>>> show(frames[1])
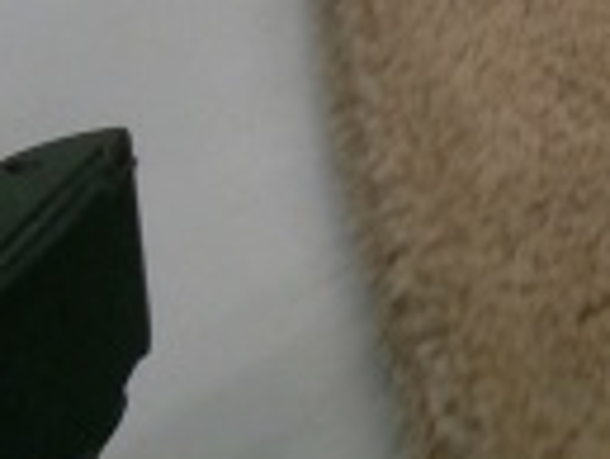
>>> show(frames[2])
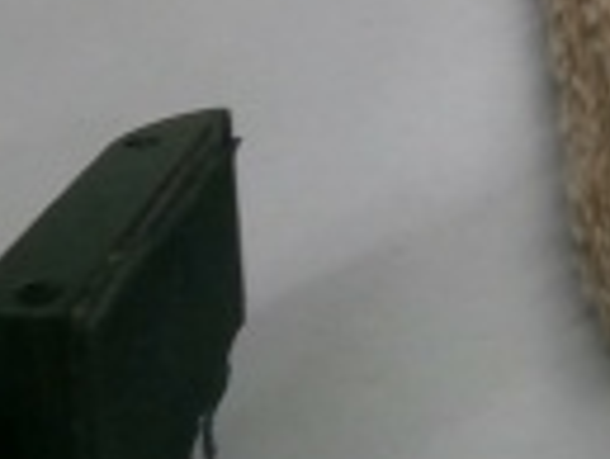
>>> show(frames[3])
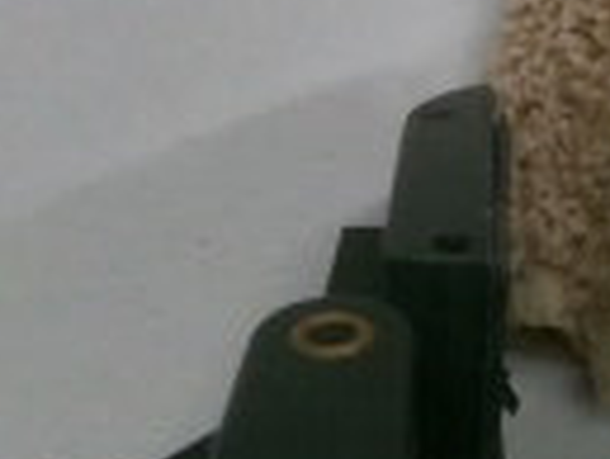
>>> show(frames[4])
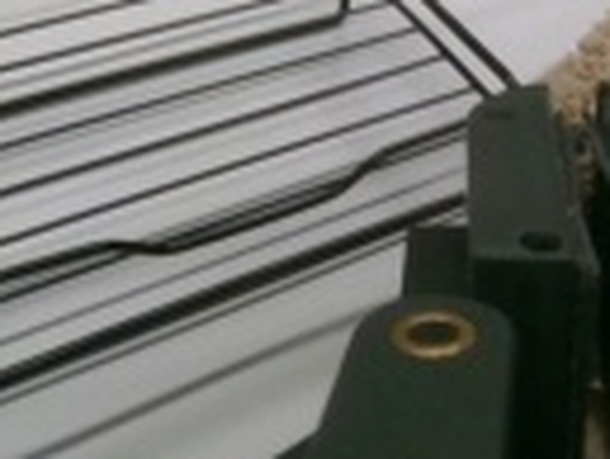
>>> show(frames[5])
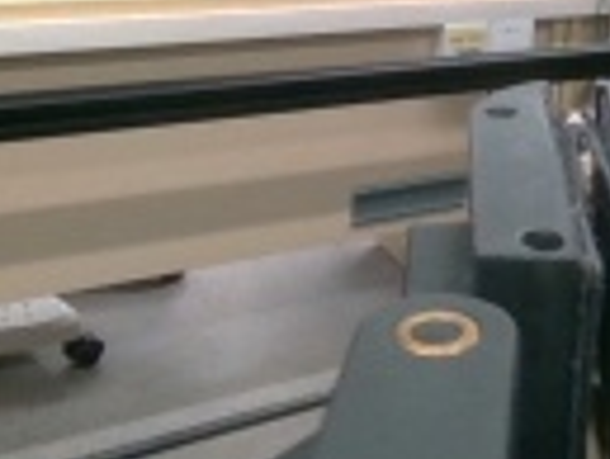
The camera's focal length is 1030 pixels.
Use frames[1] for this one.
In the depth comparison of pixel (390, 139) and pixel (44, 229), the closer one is pixel (44, 229).
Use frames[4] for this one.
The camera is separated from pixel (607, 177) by 3.5 inches.
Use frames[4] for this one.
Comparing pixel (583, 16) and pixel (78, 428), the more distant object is pixel (583, 16).
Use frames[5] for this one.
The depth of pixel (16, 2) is 51.0 inches.
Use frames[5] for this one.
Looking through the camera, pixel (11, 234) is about 56.6 inches away.
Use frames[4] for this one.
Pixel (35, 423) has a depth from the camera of 11.3 inches.
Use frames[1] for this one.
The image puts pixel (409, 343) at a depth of 5.7 inches.
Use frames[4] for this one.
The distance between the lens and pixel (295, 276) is 12.6 inches.
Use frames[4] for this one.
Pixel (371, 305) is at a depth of 12.4 inches.
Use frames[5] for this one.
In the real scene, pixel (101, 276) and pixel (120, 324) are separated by 21.3 inches, point to point.
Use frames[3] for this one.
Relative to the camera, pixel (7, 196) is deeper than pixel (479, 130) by 1.0 inches.
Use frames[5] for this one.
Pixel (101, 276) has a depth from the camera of 59.6 inches.
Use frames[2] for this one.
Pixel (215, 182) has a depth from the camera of 3.8 inches.
